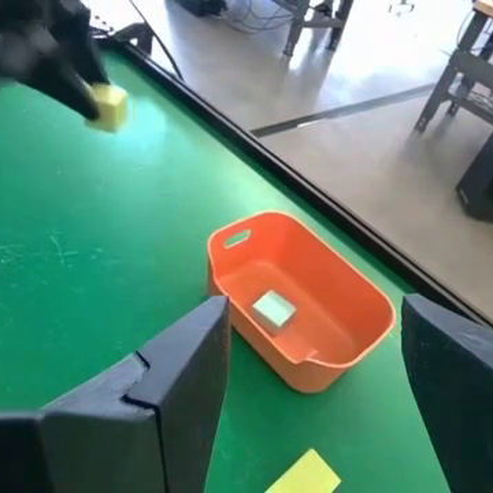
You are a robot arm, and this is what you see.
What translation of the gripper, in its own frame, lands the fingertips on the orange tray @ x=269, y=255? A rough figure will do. Left: 3 centimeters, then down: 11 centimeters, then forward: 31 centimeters
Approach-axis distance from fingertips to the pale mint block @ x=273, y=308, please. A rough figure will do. 25 centimeters
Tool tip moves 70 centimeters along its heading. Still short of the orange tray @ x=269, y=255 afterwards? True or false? False
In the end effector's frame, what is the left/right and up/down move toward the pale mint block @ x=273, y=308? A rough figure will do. Left: 2 centimeters, then down: 13 centimeters
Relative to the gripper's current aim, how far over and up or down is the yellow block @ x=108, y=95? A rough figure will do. Left: 17 centimeters, then up: 4 centimeters
